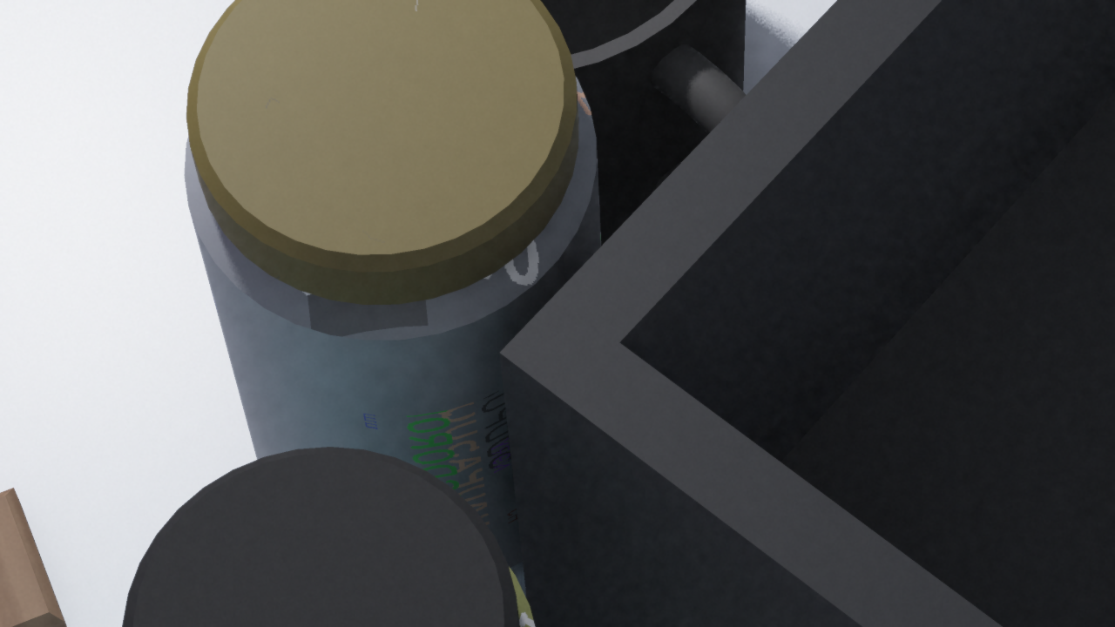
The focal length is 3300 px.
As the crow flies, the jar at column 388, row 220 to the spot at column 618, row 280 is 3.7 cm.
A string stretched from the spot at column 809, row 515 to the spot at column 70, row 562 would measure 18.7 cm.
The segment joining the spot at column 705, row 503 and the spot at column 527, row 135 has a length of 6.7 cm.
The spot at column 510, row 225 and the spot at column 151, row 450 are 14.8 cm apart.
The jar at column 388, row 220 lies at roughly 51.8 cm from the camera.
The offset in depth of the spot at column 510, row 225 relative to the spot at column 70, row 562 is -11.2 cm.
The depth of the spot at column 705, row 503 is 50.1 cm.
